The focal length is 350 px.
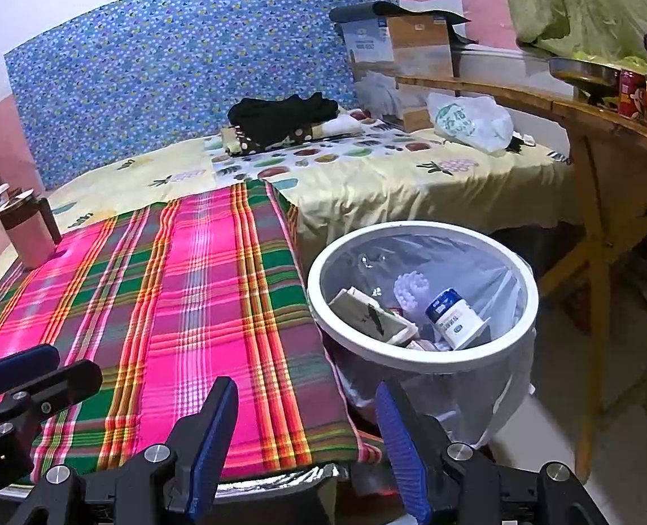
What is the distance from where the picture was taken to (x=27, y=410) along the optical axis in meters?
0.086

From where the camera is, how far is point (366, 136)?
1.266 m

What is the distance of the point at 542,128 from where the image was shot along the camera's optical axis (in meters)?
0.970

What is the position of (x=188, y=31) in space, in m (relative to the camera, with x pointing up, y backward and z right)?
(1.053, -1.211, -0.568)

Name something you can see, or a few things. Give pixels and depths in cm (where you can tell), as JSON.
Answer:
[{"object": "table", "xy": [278, 482], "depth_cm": 18.3}, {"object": "wooden shelf", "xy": [623, 136]}, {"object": "flat carton", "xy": [371, 316], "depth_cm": 32.0}, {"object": "white bottle", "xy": [453, 319], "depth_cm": 35.2}, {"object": "bed", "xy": [368, 175], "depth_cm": 85.6}, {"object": "bin", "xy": [425, 361], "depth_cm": 24.5}]

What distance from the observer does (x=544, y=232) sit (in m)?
0.952

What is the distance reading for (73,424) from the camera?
0.210m

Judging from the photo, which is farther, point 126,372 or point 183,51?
point 183,51

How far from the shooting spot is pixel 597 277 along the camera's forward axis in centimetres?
46.8

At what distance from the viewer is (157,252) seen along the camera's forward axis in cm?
45.5

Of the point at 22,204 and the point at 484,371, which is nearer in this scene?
the point at 484,371

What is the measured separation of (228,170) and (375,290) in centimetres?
75.5

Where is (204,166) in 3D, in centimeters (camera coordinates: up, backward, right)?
(35.1, -115.2, -41.7)

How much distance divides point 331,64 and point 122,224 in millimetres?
1326

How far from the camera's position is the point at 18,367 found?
0.129 metres

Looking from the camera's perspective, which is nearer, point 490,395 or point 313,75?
point 490,395

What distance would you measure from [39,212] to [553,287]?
100.3cm

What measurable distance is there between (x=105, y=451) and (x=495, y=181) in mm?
946
